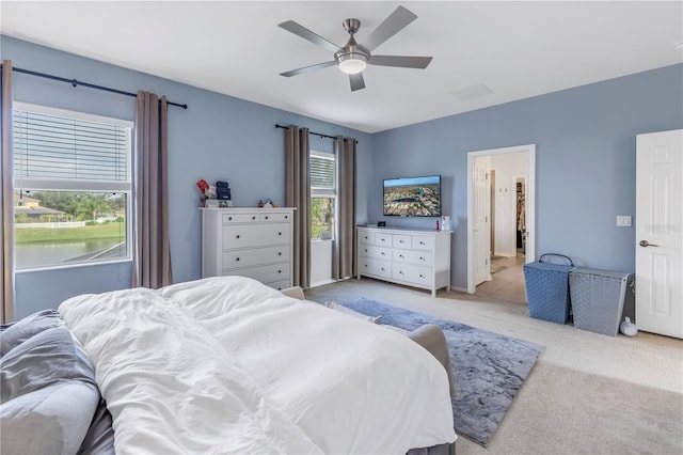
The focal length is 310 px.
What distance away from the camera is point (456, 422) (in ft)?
6.36

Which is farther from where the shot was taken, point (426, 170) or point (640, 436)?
point (426, 170)

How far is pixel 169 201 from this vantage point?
3.51m

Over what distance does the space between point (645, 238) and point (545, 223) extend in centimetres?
97

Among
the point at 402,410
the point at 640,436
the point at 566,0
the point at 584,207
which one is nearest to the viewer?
the point at 402,410

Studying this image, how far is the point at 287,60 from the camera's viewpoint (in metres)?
3.03

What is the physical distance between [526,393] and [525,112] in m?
3.49

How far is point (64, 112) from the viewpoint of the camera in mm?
2891

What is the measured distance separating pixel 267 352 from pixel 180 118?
3272 mm

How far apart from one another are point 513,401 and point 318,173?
406cm

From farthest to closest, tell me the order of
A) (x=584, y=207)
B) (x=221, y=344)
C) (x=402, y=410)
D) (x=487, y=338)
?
(x=584, y=207) → (x=487, y=338) → (x=221, y=344) → (x=402, y=410)

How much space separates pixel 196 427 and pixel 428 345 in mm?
1090

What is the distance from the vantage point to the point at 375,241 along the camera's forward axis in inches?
213

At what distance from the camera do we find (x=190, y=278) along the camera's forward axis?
3.72 metres

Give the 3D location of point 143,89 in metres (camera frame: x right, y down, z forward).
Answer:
(-2.11, -1.47, 3.33)

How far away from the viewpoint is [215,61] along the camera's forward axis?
3.07 metres

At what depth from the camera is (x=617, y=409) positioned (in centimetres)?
204

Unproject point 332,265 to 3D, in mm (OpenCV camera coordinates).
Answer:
(-158, 661, 5449)

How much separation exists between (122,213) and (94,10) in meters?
1.84

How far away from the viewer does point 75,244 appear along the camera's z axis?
3098mm

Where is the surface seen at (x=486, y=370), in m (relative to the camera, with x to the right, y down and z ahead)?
(1.17, 1.15, 2.52)

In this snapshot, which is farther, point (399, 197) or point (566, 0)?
point (399, 197)

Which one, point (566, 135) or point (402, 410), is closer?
point (402, 410)
